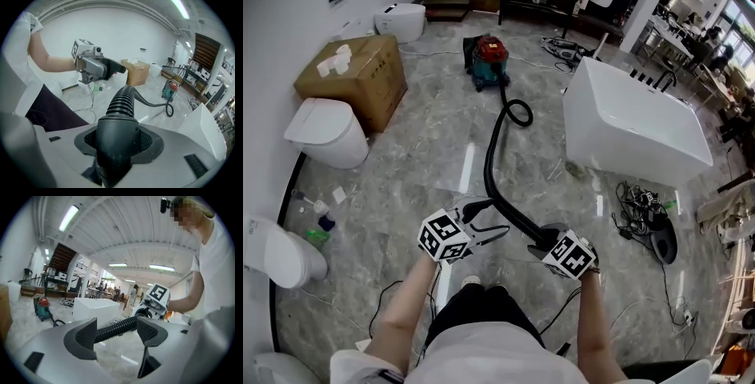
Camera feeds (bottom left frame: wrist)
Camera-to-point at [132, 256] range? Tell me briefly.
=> Looks like 8.1 ft.
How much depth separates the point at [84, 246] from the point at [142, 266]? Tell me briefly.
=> About 3.0 ft further away.
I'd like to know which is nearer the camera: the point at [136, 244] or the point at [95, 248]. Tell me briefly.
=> The point at [136, 244] is the nearer one.
